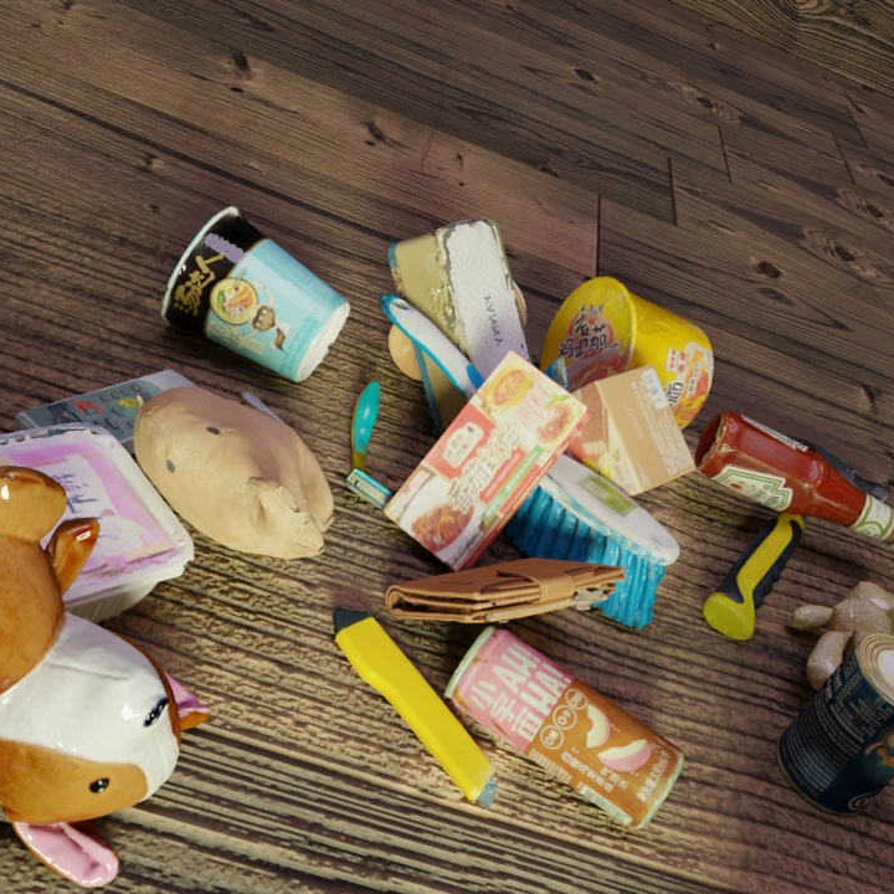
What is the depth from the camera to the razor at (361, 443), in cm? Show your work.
Opposite edges: (367, 383), (381, 509)
Physical size across the line of sight ≈ 9.9 cm
Size in pixels = √((381 - 367)² + (509 - 383)²) = 127 px
Focal length ≈ 1140 px
Depth = focal length · physical size / size in pixels = 1140 · 9.9 / 127 = 88.9 cm
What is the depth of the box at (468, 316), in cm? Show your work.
Opposite edges: (441, 228), (441, 431)
Physical size across the line of sight ≈ 16.9 cm
Size in pixels = 431 - 228 = 203 px
Depth = focal length · physical size / size in pixels = 1140 · 16.9 / 203 = 94.9 cm
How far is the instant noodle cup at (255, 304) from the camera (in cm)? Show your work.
Opposite edges: (183, 252), (330, 348)
Physical size across the line of sight ≈ 14.1 cm
Size in pixels = √((330 - 183)² + (348 - 252)²) = 176 px
Depth = focal length · physical size / size in pixels = 1140 · 14.1 / 176 = 91.3 cm
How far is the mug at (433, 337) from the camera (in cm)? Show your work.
Opposite edges: (380, 297), (479, 385)
Physical size across the line of sight ≈ 12.0 cm
Size in pixels = √((479 - 380)² + (385 - 297)²) = 132 px
Depth = focal length · physical size / size in pixels = 1140 · 12.0 / 132 = 103.6 cm
